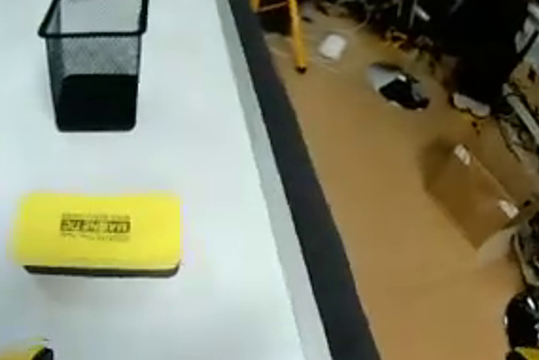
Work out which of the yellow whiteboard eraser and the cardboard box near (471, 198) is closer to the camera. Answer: yellow whiteboard eraser
